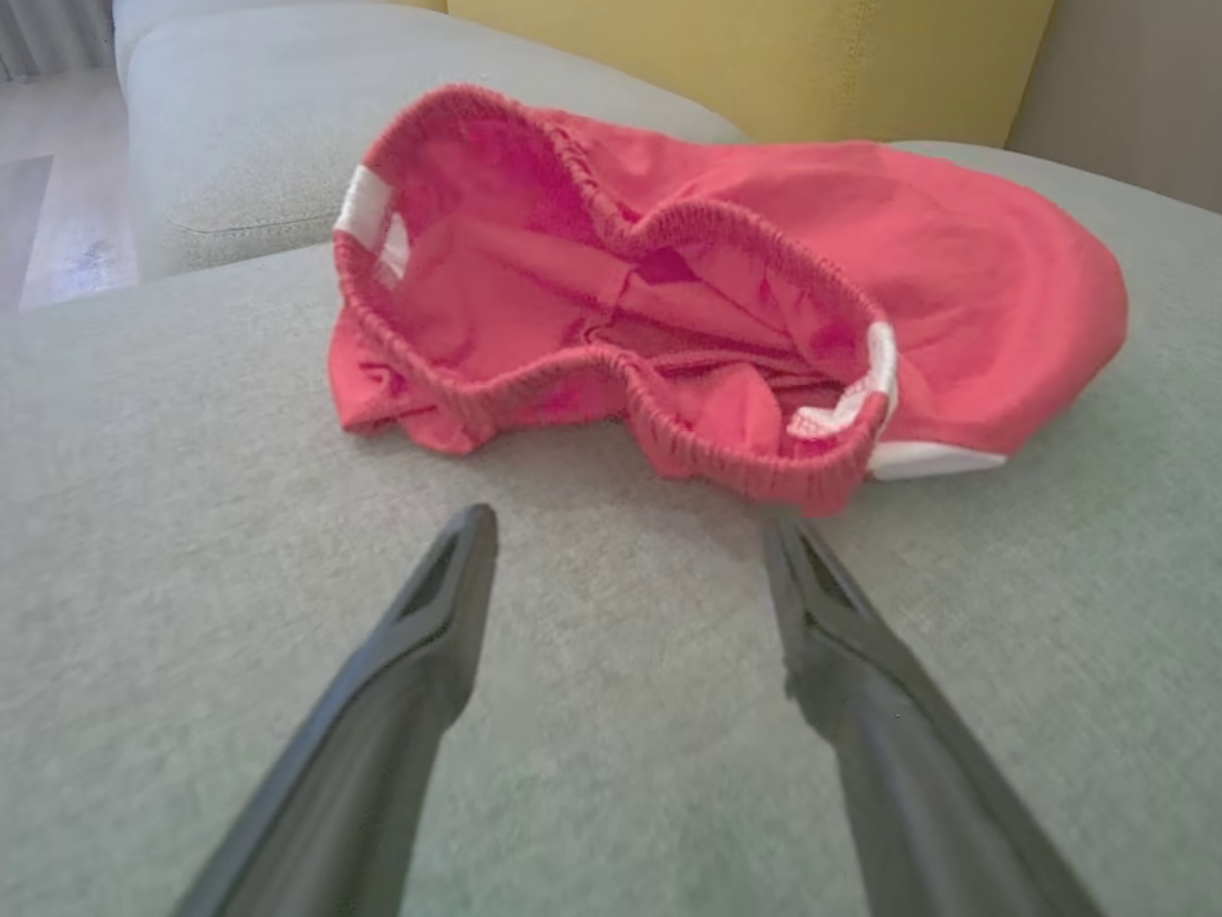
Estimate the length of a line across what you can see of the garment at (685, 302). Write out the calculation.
Physical size ≈ 21.1 cm
Edge pixels: (336, 245), (1097, 370)
Apparent size = √((1097 − 336)² + (370 − 245)²) = 771 px
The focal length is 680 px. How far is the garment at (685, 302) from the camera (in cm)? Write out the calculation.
Depth = focal length × physical size ÷ apparent size = 680 × 21.1 ÷ 771 = 18.6 cm
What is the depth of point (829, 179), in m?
0.218
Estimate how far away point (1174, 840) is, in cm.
13.1
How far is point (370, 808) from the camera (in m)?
0.063
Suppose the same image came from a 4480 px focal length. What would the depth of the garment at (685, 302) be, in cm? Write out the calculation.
Depth = focal length × physical size ÷ apparent size = 4480 × 21.1 ÷ 771 = 122.6 cm
